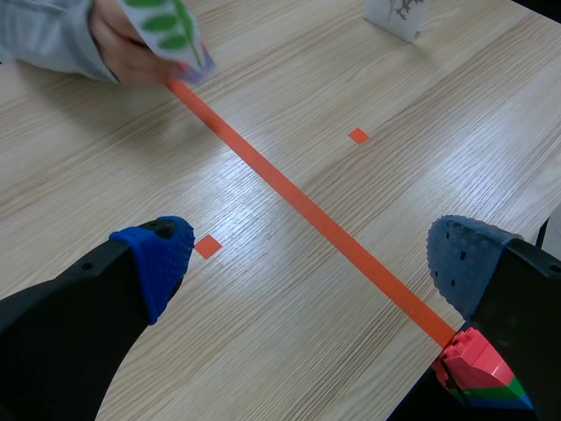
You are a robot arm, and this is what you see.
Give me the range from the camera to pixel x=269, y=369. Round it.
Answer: Approximately 28 centimeters.
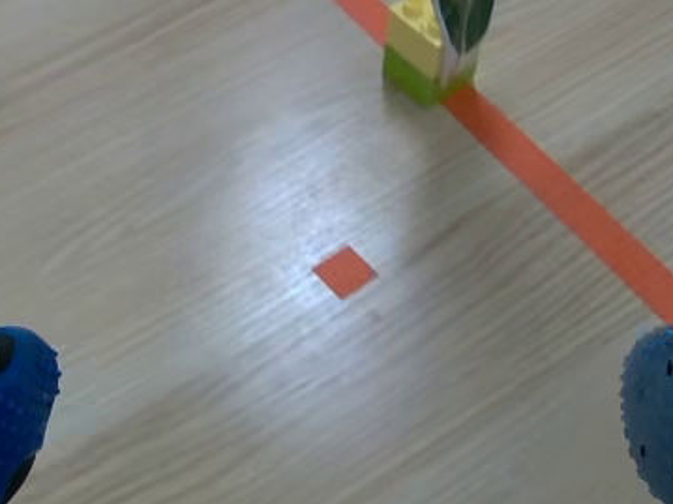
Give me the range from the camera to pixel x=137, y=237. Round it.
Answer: Approximately 32 centimeters.
